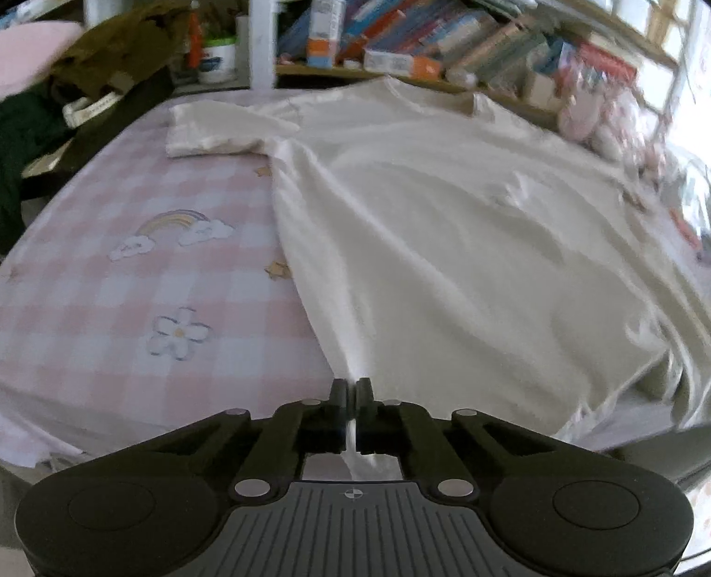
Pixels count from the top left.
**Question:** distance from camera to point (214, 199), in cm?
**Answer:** roughly 27.6 cm

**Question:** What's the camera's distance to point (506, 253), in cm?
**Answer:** roughly 25.7 cm

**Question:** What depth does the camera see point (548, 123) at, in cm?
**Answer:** roughly 60.2 cm

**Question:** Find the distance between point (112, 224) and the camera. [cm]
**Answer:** roughly 24.5 cm

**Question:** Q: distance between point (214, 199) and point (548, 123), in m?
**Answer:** roughly 0.690 m

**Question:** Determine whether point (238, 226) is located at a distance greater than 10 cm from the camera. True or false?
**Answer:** true

